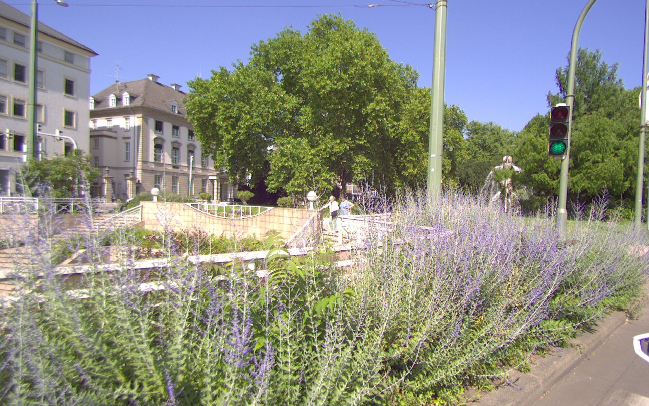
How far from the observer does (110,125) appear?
5239 centimetres

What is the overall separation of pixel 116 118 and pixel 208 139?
24.1 meters

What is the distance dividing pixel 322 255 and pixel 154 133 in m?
53.0

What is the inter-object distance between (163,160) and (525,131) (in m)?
50.3

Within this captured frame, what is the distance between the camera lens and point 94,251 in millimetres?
16421

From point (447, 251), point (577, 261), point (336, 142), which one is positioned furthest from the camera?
point (336, 142)

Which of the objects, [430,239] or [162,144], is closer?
[430,239]

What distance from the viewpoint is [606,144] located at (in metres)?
31.3

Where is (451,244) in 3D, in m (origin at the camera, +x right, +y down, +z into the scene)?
(1.02, 0.31, 2.74)

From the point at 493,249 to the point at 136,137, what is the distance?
56938mm

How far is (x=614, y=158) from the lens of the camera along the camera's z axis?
27985 millimetres

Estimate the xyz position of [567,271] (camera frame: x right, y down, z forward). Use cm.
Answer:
(277, 73, 382)

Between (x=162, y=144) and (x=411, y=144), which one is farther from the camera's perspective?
(x=162, y=144)

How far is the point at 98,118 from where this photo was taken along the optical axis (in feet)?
176

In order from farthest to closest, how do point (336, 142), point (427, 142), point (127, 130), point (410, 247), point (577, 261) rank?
point (127, 130) → point (336, 142) → point (427, 142) → point (577, 261) → point (410, 247)

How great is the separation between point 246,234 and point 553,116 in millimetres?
13393

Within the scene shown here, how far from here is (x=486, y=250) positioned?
2.81 m

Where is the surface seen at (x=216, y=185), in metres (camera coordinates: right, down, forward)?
(-20.85, -3.53, 62.69)

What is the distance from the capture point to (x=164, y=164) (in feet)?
176

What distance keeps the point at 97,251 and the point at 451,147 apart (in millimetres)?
51159

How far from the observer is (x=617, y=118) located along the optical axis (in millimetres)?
31679

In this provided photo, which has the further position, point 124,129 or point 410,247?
point 124,129

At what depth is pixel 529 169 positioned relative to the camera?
117ft
